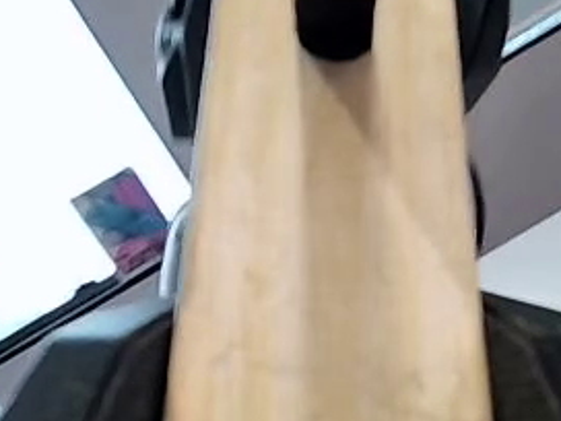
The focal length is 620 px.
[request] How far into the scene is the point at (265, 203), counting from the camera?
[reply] 86 mm.
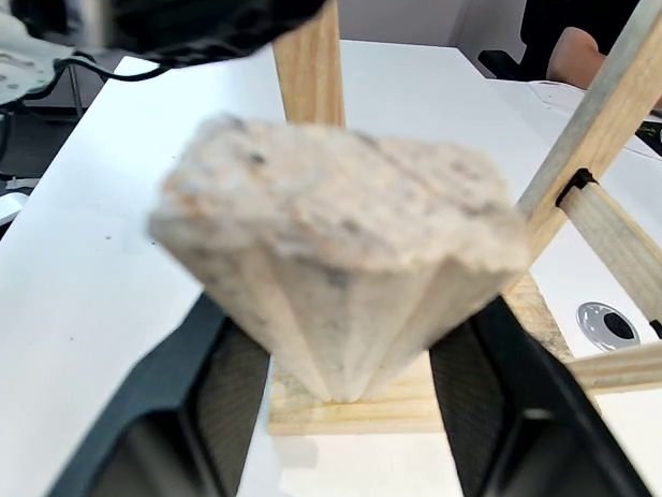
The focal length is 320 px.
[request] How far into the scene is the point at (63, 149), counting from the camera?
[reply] 392 mm.
